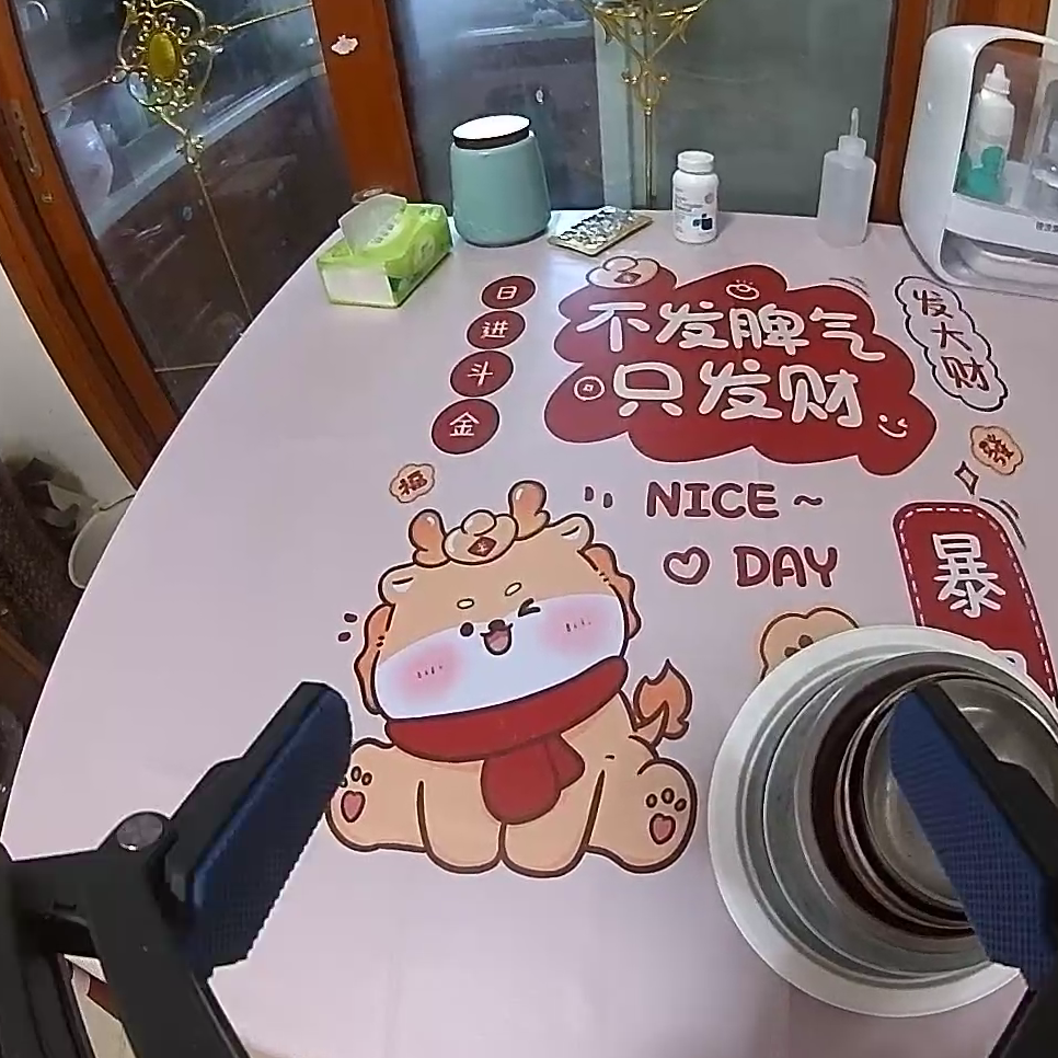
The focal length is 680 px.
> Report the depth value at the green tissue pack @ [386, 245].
25.5 in
